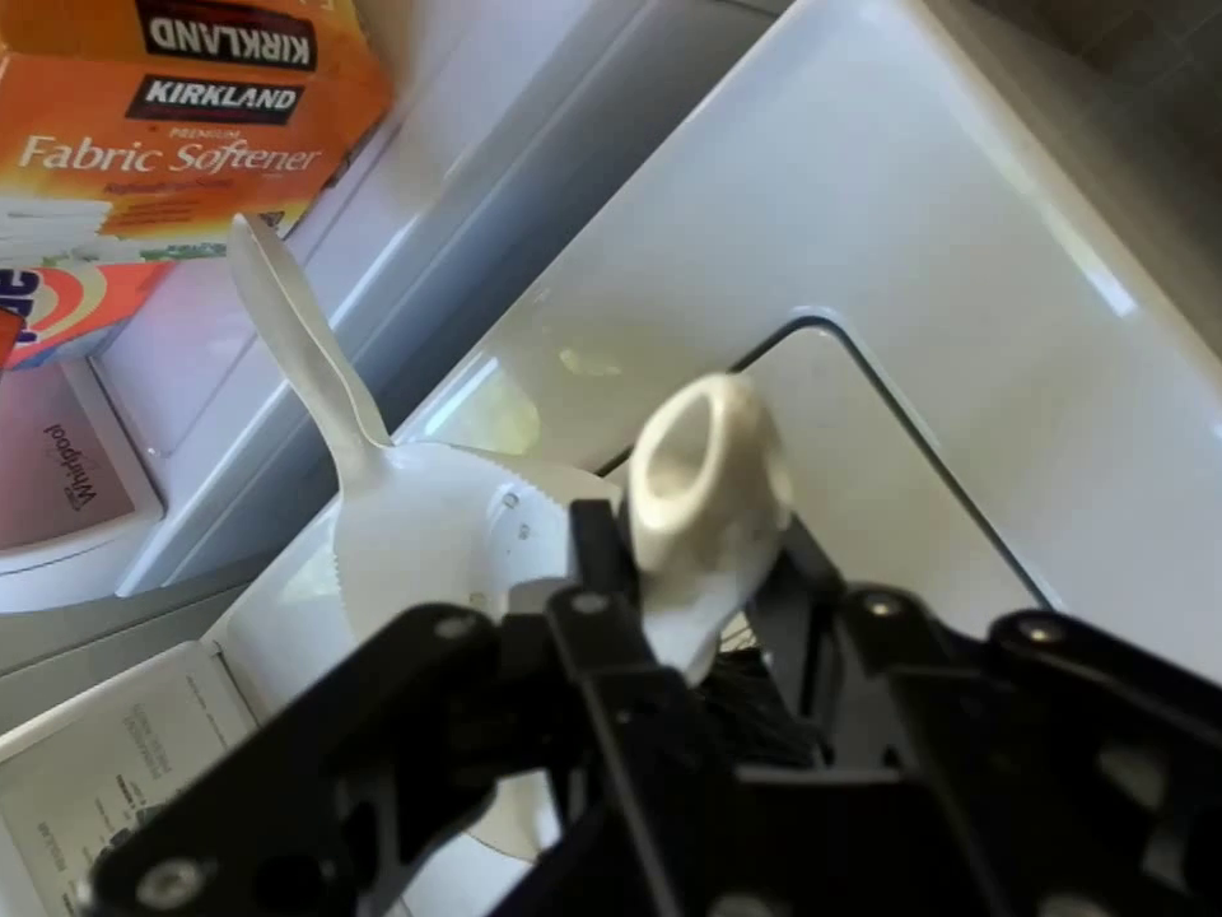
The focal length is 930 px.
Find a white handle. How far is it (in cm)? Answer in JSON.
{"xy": [708, 482], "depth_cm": 14.6}
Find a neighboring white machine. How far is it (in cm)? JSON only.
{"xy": [996, 313], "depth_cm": 30.2}
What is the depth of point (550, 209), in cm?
50.9
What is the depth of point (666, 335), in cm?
38.7
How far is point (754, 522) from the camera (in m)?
0.149
